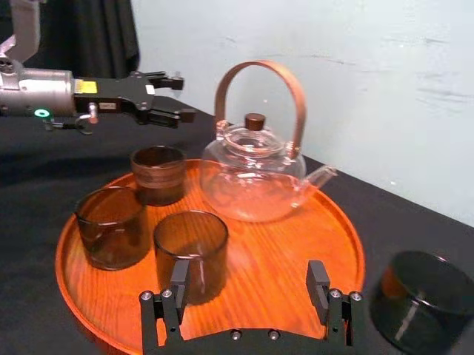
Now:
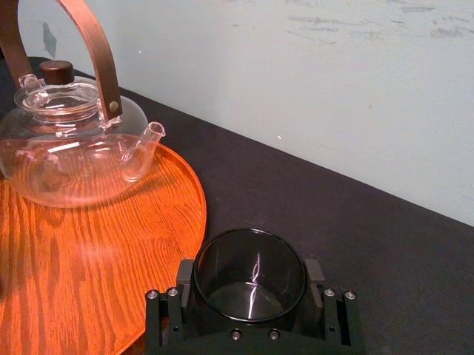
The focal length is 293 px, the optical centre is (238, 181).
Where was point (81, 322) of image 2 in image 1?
[287, 303]
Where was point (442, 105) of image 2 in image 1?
out of view
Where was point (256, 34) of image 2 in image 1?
[385, 99]
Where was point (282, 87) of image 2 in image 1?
[404, 142]
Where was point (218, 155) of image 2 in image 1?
[343, 193]
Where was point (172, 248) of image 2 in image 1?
[335, 261]
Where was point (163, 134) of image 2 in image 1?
[333, 173]
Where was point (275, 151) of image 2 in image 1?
[390, 194]
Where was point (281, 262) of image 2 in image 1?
[447, 277]
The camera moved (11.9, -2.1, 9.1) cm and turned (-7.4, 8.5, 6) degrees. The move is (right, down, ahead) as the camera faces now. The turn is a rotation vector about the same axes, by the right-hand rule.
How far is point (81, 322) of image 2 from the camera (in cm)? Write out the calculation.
Match in image 1: (287, 303)
Lens distortion: small
Corrected for the turn = (287, 303) rotated by (7.4, -8.5, -6) degrees = (252, 256)
Shift in x = 252 − 81 = 171 px
Pixels from centre = 252 − 238 = 14 px
Depth = (focal length × move right − pixels from centre × move ahead) ÷ shift = (293 × 11.9 − 14 × 9.1) ÷ 171 = (3486.7 − 127.4) ÷ 171 = 3359.3 ÷ 171 = 19.6 cm
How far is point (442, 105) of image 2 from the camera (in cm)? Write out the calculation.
Match in image 1: out of view, so can't triangulate
Depth ≈ 27.8 cm
